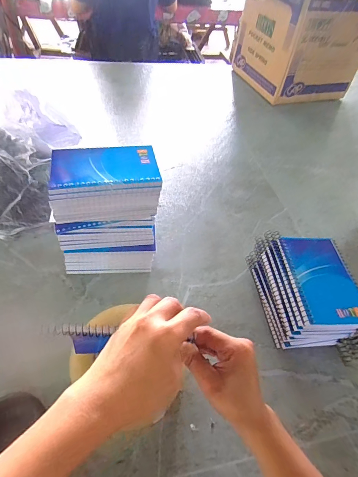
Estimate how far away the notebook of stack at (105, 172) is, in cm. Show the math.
Opposite edges: (50, 172), (157, 165)
True span ≈ 13.6 cm
Span in pixels = √((157 − 50)² + (172 − 165)²) = 107 px
Focal length ≈ 310 px
Distance = focal length × true span / span in pixels = 310 × 13.6 / 107 = 39.4 cm
